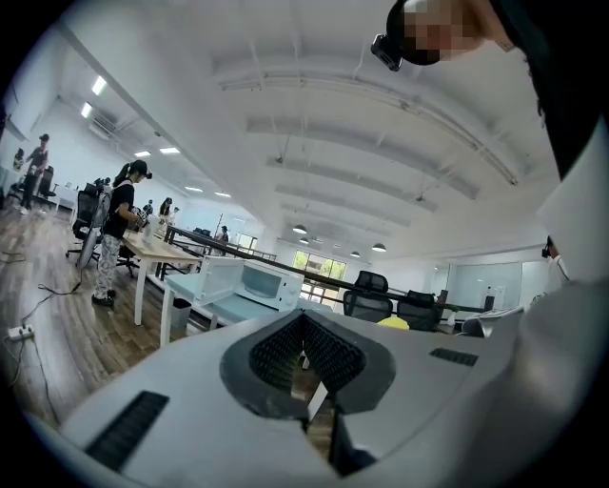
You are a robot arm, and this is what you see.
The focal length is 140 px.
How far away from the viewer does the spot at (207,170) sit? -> ~2297 millimetres.
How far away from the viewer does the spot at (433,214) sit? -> ~3947 millimetres.
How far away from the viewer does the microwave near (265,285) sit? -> ~1076 millimetres.
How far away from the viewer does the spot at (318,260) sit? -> ~6653 millimetres.
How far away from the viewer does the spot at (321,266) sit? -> ~6556 millimetres.
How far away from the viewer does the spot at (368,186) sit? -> ~3799 millimetres.
